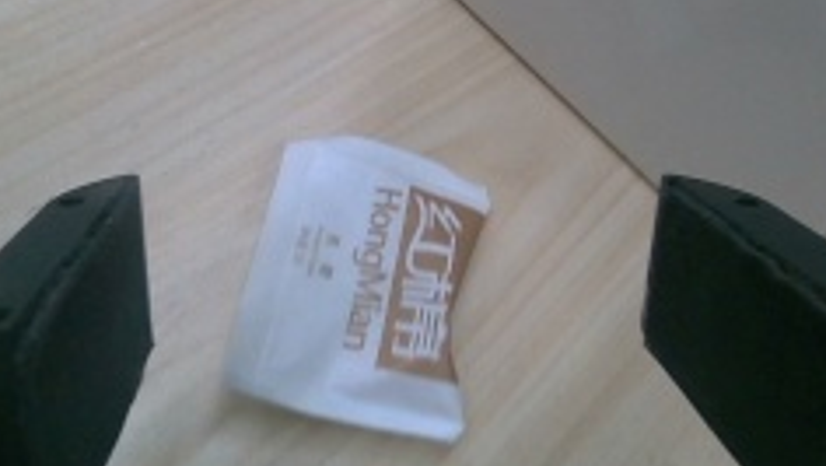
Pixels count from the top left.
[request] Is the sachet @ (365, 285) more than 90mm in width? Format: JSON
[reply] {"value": false}
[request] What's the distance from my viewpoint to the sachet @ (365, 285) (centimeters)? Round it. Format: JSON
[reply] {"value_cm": 16}
